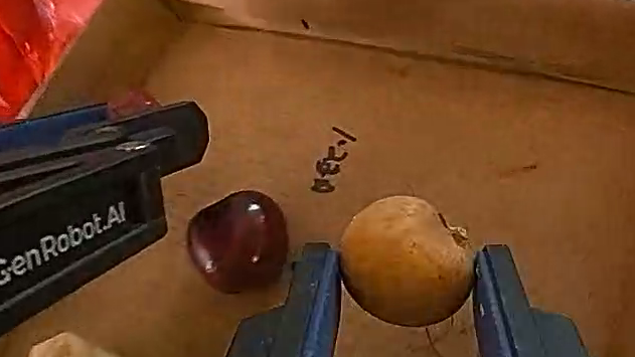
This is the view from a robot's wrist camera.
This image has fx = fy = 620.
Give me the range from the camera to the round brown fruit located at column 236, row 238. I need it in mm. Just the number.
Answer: 159
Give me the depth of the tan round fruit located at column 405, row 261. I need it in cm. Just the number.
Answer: 10.7
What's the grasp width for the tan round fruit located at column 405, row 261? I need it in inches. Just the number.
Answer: 1.0
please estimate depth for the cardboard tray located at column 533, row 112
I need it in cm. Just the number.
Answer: 18.0
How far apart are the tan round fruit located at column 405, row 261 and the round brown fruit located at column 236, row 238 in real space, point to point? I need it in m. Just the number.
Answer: 0.069
